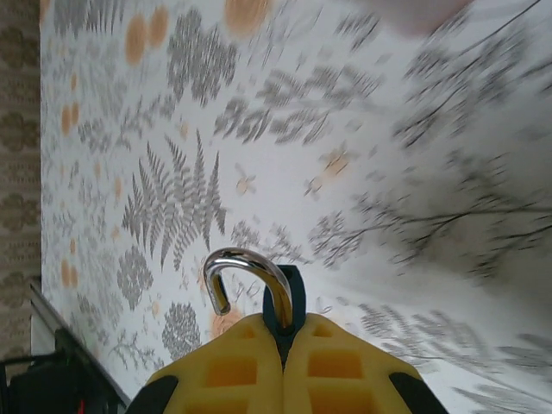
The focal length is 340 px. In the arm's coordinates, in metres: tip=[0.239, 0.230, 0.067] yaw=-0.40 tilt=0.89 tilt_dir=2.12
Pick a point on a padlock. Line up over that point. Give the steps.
Padlock: pixel (280, 297)
Where the gripper would land: (381, 298)
Gap right in the picture ≈ 0.008 m, after correcting for the viewing angle (in raw pixels, the point is left of the landing spot)
Gap up in the picture ≈ 0.013 m
Picture right, in the arm's axes = (cos(yaw), sin(yaw)) = (cos(-0.40), sin(-0.40)) = (0.921, -0.389)
Picture up, in the arm's axes = (-sin(yaw), cos(yaw)) = (0.389, 0.921)
Move = gap right × picture right + gap up × picture up = 0.008 × (0.921, -0.389) + 0.013 × (0.389, 0.921) = (0.012, 0.009) m
Goal = tip + move = (0.239, 0.230) + (0.012, 0.009) = (0.251, 0.239) m
Length of the move = √(0.012² + 0.009²) = 0.015 m
Lined up before the move (within 0.02 m)? 0.015 < 0.02, so yes
